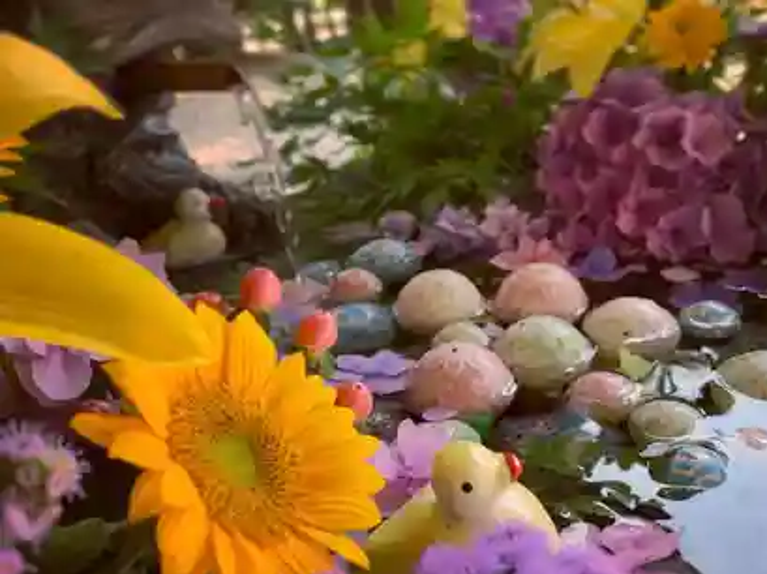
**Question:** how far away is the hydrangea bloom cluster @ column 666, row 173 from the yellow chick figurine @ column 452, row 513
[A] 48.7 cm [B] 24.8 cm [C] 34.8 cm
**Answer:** A

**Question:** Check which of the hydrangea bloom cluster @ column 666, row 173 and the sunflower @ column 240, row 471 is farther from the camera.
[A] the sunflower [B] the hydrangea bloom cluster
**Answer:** B

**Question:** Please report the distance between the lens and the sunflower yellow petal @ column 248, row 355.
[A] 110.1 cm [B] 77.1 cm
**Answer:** B

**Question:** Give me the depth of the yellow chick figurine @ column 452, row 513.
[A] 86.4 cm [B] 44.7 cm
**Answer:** A

